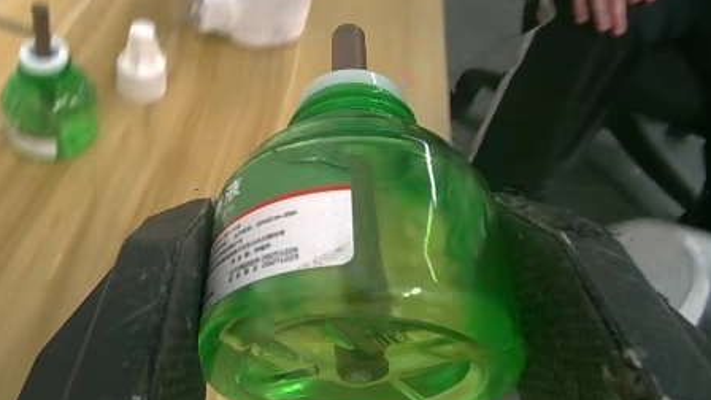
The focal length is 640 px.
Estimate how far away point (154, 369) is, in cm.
6.0
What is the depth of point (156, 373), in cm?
6.1
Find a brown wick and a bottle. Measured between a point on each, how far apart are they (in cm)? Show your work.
Brown wick: at (348, 38), depth ≈ 12.1 cm
Bottle: at (357, 308), depth ≈ 6.9 cm
Offset across the image ≈ 3.9 cm
Depth offset = 12.1 − 6.9 = 5.2 cm
Total distance = √(offset across the image² + depth offset²) = √(3.9² + 5.2²) = 6.5 cm
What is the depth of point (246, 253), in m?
0.077
